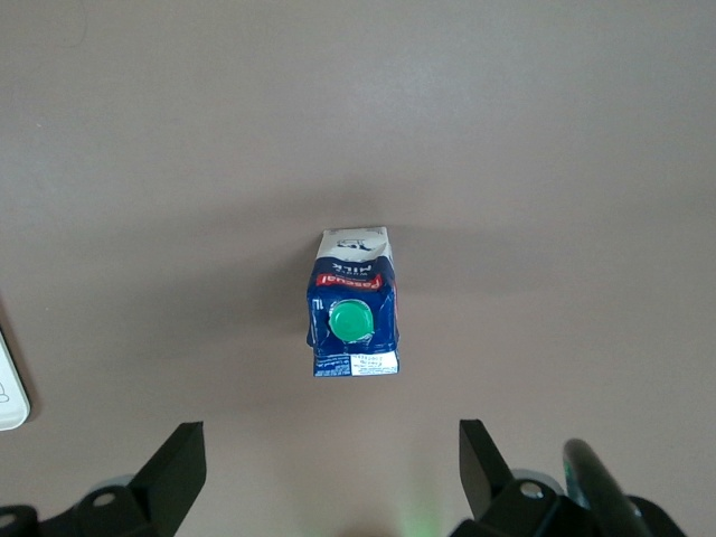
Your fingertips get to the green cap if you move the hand 0.01 m right, 0.00 m up and 0.17 m forward.
